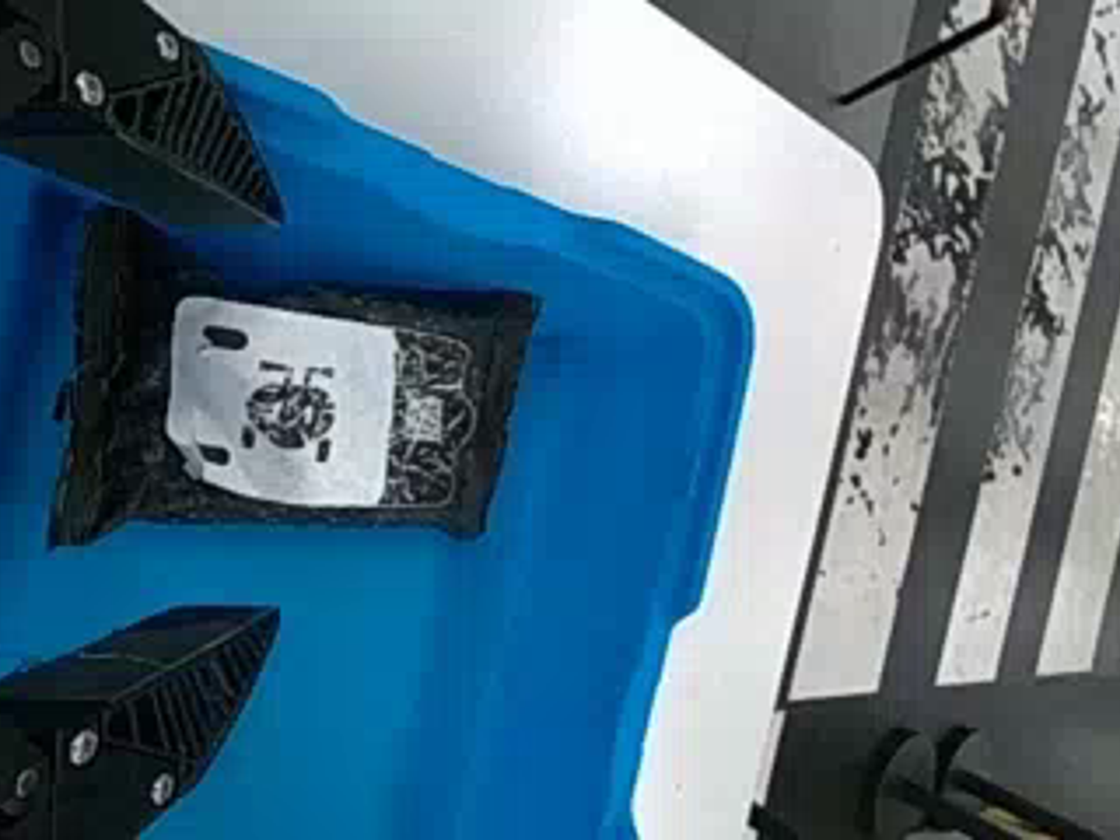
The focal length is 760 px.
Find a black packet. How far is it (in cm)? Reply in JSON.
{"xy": [271, 456], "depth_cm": 21.3}
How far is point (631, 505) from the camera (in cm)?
27.9
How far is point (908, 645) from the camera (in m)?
2.095
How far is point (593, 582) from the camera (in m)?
0.285
